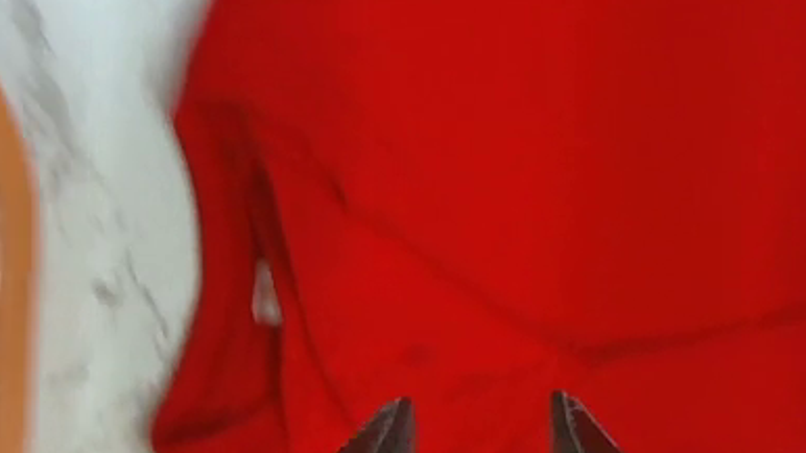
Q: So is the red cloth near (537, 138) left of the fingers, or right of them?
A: right
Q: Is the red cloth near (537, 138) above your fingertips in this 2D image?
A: yes
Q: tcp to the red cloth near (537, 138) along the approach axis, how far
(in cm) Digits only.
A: 29.0
